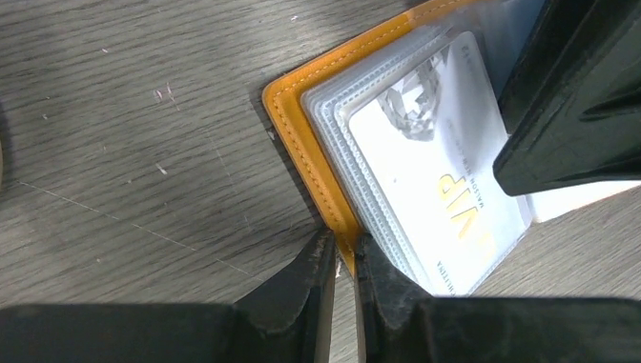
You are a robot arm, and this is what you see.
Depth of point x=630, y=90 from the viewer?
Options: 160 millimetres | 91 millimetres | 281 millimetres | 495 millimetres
91 millimetres
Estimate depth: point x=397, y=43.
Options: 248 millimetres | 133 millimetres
133 millimetres
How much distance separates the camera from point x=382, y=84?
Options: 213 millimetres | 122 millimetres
122 millimetres
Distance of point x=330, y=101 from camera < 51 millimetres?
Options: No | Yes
No
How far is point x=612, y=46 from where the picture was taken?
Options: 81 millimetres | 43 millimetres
81 millimetres
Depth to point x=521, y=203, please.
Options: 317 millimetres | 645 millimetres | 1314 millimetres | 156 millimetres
156 millimetres
